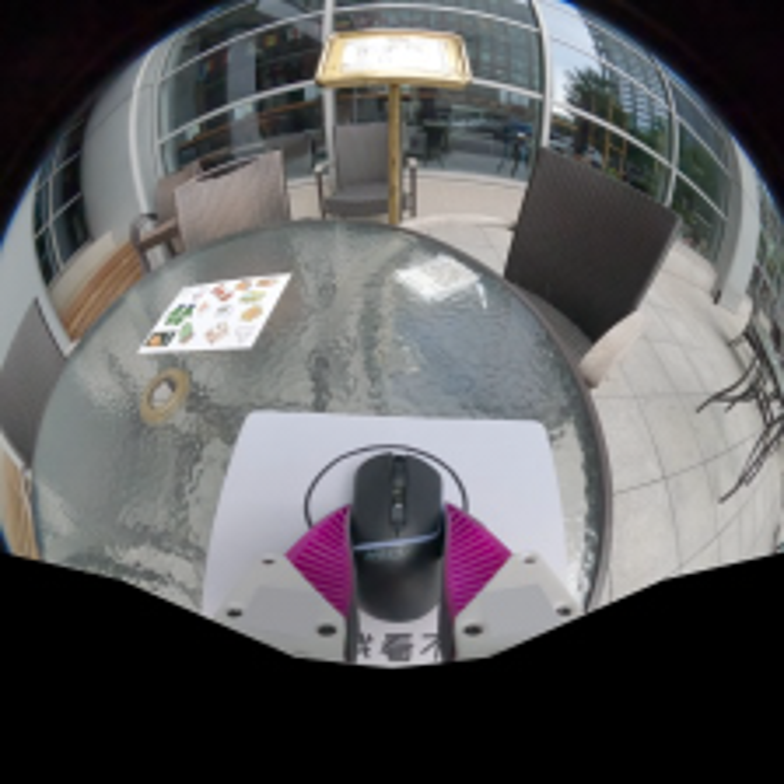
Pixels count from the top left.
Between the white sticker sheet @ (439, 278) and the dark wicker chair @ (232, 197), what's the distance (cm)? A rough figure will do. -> 109 centimetres
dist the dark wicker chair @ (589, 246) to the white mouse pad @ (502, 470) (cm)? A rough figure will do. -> 83 centimetres
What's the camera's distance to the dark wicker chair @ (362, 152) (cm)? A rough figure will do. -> 169 centimetres
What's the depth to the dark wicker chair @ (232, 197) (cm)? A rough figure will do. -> 92 centimetres
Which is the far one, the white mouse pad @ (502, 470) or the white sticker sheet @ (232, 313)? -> the white sticker sheet
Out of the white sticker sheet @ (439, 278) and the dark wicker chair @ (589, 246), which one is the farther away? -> the dark wicker chair
